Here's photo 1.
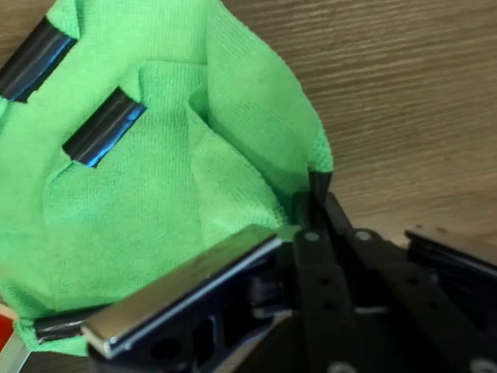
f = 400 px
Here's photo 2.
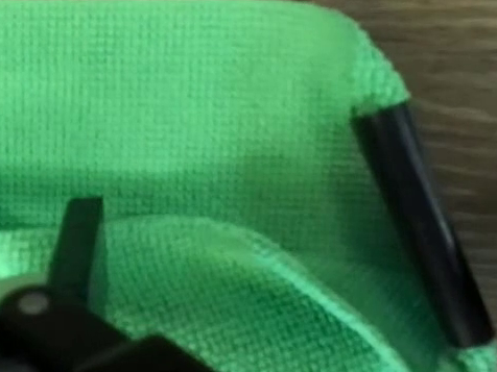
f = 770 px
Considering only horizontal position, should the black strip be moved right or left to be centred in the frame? Left
